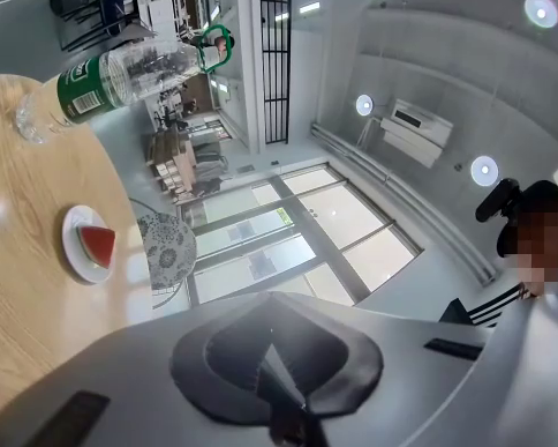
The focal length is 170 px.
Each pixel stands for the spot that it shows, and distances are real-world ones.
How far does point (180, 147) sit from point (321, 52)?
14.041 ft

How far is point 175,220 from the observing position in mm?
795

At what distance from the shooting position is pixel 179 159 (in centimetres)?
244.0

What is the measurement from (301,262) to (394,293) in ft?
5.24

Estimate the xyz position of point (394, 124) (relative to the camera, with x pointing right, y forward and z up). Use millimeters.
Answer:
(2581, 3097, 2129)

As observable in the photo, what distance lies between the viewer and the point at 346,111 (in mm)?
4508

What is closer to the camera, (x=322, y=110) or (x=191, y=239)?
(x=191, y=239)

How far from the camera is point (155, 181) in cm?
254.1

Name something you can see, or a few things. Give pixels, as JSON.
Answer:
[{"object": "plate", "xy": [74, 223]}, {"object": "bottle", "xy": [114, 80]}]

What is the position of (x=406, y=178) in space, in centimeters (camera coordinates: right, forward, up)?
(300.5, 351.9, 100.6)

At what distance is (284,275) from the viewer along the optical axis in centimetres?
281.4

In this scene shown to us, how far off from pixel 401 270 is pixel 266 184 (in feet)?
10.82

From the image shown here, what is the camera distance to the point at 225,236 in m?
3.21

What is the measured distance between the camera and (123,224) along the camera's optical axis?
373mm

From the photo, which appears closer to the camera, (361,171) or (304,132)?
(361,171)

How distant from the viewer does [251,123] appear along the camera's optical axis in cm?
393.7

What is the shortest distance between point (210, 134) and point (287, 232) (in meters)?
3.71

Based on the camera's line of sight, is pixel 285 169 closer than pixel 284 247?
No
